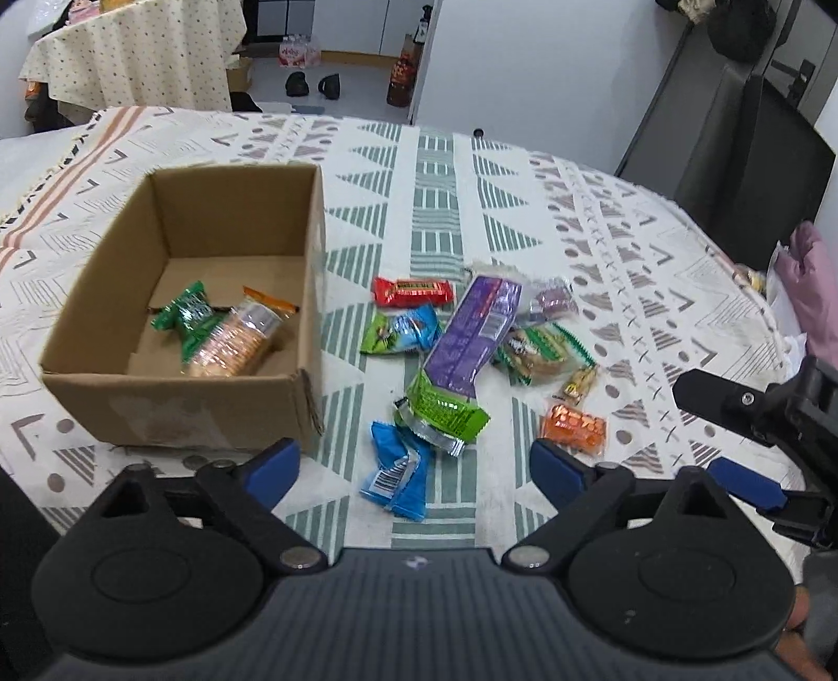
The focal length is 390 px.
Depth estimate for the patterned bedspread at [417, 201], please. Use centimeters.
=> Approximately 44.9 cm
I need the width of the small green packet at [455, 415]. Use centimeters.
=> Approximately 2.6 cm
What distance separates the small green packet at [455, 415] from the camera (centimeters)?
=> Approximately 24.5 cm
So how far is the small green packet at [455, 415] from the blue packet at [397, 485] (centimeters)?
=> Approximately 5.8 cm
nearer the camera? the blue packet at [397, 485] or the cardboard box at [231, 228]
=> The blue packet
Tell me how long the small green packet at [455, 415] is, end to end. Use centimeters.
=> Approximately 5.6 cm
